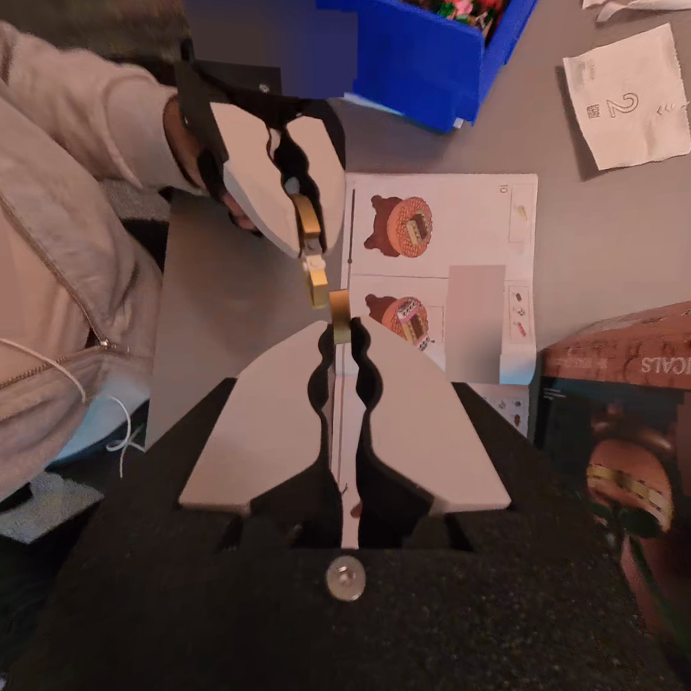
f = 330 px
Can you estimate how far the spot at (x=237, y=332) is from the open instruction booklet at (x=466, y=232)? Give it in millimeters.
About 237 mm
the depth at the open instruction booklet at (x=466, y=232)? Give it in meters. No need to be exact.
About 0.31 m
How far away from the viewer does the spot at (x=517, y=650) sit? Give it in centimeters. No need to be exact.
About 4 cm
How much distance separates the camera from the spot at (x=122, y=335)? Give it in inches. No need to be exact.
About 13 in
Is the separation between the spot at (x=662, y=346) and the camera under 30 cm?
Yes
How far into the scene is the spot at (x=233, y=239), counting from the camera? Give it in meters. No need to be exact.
About 0.33 m
